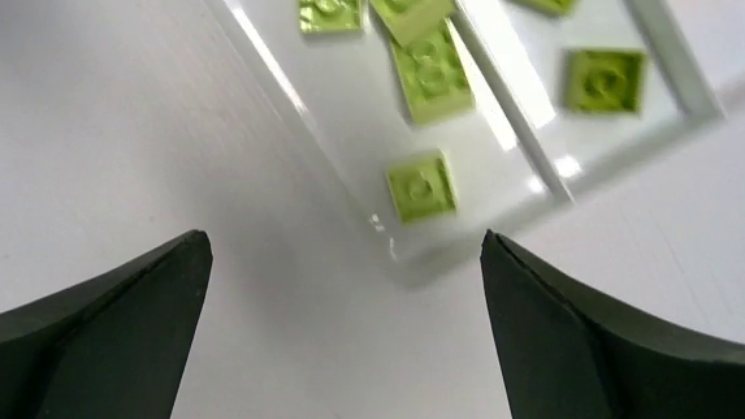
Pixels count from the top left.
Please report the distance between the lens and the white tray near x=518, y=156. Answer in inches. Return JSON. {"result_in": 11.3}
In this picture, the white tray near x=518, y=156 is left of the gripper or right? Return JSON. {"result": "right"}
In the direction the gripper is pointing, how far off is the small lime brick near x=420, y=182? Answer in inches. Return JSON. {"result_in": 3.7}
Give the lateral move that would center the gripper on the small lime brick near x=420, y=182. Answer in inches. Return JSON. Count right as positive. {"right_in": 1.3}
